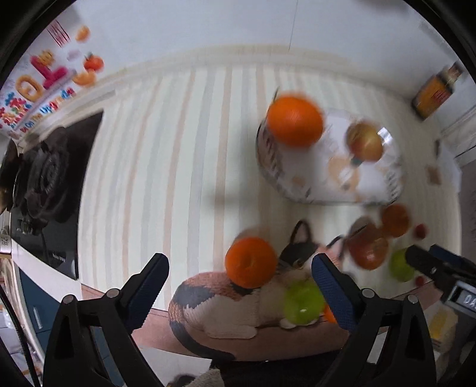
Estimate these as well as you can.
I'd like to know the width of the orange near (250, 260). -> 0.063 metres
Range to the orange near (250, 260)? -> 0.200 metres
